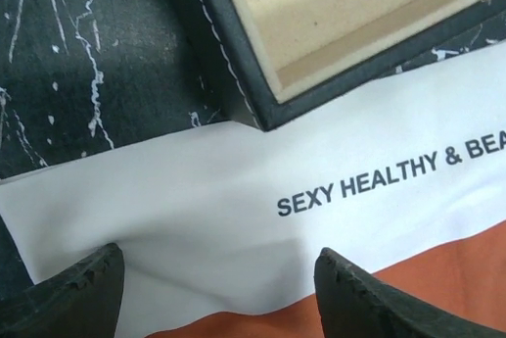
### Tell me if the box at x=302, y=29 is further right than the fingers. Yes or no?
yes

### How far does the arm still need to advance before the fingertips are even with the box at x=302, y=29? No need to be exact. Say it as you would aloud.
two inches

